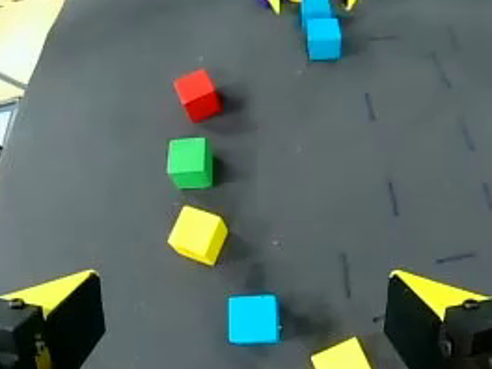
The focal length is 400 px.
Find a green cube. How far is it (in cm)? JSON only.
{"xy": [191, 153], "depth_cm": 30.3}
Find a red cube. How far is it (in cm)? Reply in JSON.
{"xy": [194, 88], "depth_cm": 33.9}
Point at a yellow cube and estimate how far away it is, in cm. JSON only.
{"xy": [198, 235], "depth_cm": 26.5}
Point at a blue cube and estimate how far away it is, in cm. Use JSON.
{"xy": [252, 312], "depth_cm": 23.1}
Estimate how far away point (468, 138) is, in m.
0.312
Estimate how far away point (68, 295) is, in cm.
8.8
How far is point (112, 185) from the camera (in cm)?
33.0
